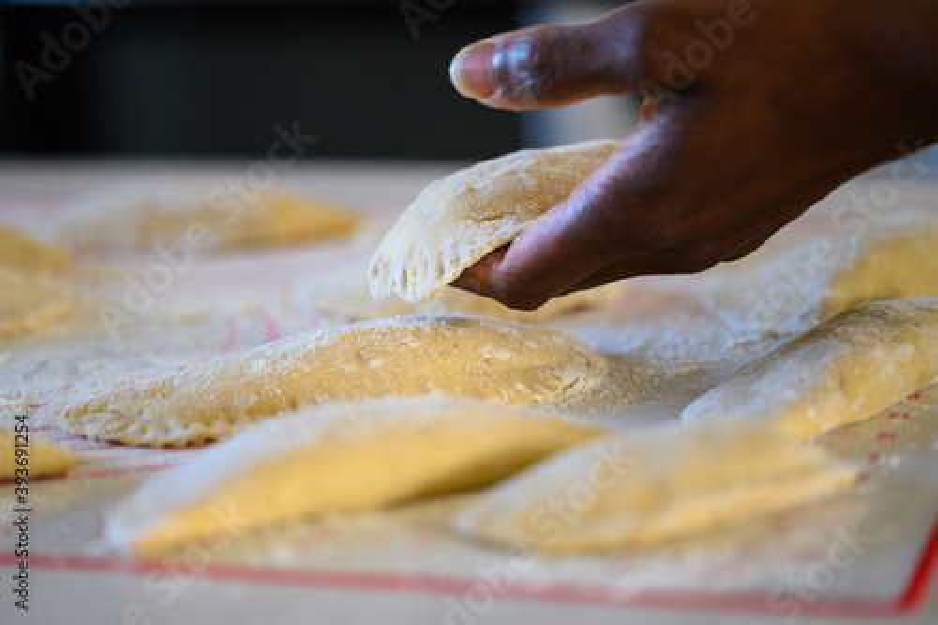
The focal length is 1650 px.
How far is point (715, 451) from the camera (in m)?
0.35
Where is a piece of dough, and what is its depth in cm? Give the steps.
Position in the image: (344, 378)
Edge pixels: (62, 415), (599, 355)
Span in the image = √((599 − 62)² + (415 − 355)²) = 540 px
Physical span ≈ 14.5 cm
Depth = focal length × physical span / span in the image = 1650 × 14.5 / 540 = 44.3 cm
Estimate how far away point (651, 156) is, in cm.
39.1
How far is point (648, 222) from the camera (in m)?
0.40
